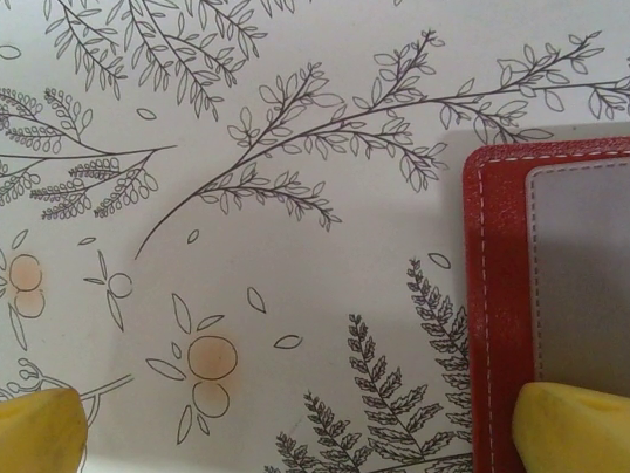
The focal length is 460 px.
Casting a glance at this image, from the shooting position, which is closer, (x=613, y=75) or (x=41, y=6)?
(x=613, y=75)

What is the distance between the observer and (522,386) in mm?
95

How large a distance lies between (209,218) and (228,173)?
1.2 cm

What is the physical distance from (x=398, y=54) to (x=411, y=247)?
4.3 centimetres

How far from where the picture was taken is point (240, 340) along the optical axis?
0.108 meters

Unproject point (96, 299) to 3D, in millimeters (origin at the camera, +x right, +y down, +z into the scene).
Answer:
(-57, 16, 116)

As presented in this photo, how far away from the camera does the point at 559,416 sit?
0.277ft

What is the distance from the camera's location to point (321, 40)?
10.7cm

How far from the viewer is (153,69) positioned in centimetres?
11.4

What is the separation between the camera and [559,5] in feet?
0.319

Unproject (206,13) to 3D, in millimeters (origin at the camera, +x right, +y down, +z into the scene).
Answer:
(-27, -55, 112)

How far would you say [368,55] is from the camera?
10.4 cm

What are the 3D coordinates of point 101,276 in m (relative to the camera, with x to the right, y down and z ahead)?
(-0.055, 0.011, 0.116)

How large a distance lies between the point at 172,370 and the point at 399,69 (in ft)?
0.294

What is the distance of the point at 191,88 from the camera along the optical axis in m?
0.112

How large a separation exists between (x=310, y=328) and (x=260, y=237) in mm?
24

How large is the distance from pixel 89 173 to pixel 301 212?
2.29 inches

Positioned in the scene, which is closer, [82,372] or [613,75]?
[613,75]

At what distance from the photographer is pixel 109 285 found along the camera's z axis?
0.115 m

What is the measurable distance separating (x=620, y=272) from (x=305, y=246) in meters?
0.064
